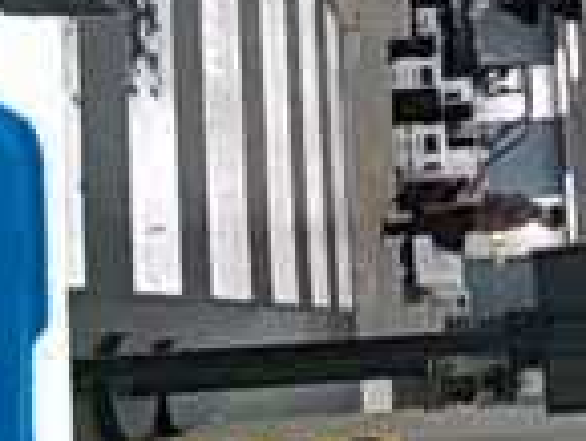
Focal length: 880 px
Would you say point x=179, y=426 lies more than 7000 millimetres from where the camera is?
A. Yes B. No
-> B. No
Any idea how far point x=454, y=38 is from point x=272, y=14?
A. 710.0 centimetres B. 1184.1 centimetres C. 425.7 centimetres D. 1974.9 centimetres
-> C. 425.7 centimetres
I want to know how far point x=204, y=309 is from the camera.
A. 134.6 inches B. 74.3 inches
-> A. 134.6 inches
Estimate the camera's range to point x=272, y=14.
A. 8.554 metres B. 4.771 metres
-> B. 4.771 metres
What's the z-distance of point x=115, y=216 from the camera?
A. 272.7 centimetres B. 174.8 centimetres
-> A. 272.7 centimetres
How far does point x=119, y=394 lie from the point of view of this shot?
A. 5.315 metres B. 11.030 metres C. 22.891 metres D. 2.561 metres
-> D. 2.561 metres
